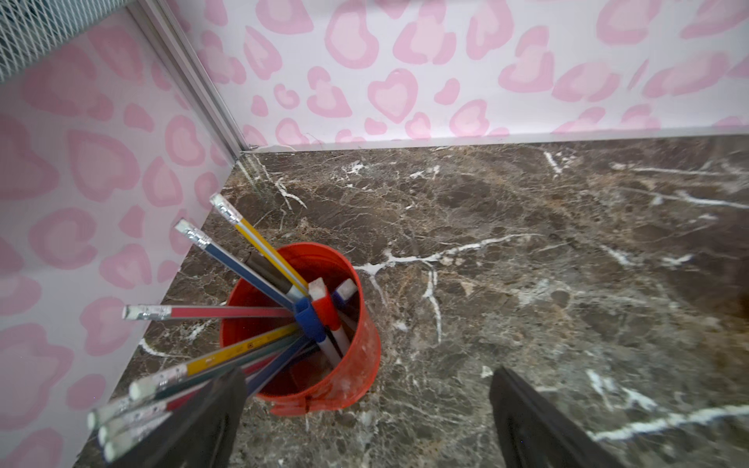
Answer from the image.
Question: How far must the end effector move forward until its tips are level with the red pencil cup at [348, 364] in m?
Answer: Approx. 0.041 m.

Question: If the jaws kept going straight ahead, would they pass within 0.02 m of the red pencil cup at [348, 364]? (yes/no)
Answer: No.

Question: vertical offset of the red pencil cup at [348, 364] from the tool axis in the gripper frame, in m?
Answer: 0.044 m down.

